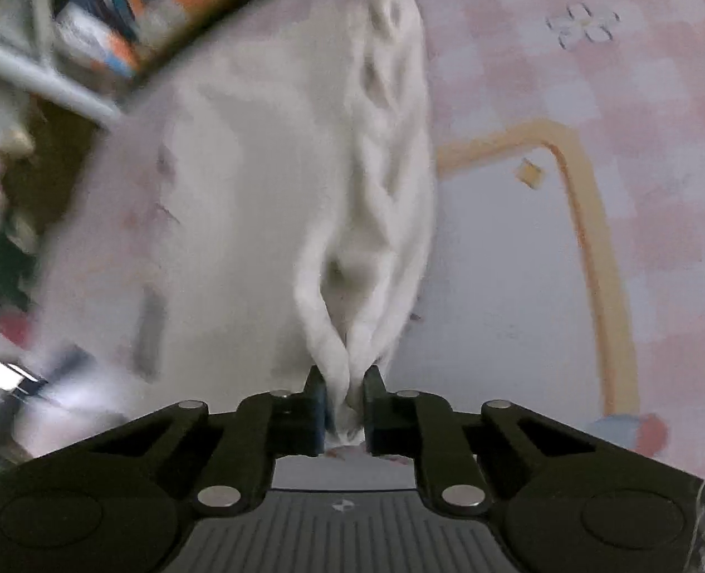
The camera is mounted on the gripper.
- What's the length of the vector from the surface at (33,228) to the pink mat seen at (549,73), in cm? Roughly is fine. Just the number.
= 85
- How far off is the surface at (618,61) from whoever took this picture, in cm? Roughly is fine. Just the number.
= 16
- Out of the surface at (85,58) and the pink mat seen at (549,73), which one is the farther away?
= surface at (85,58)
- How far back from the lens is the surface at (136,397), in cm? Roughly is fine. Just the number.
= 31
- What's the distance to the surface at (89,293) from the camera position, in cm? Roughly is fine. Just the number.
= 43
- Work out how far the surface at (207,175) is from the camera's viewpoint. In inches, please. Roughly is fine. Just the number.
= 11
